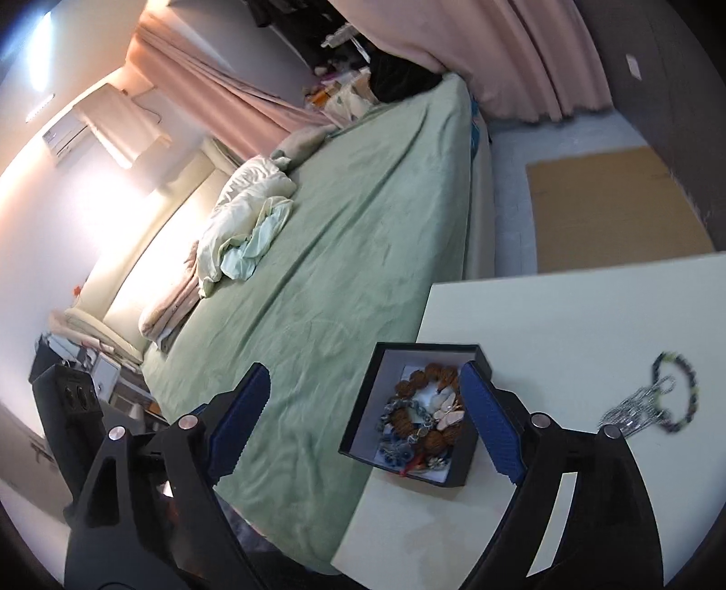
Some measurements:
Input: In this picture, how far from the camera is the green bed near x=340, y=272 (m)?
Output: 0.519 metres
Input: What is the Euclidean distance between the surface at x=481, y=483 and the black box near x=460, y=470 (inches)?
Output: 1.4 inches
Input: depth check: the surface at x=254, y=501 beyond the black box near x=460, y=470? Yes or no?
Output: Yes
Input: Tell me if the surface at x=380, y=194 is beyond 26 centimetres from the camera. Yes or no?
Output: Yes
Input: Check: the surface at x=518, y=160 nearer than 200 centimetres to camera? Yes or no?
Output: Yes
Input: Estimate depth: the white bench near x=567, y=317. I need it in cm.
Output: 22.2 centimetres
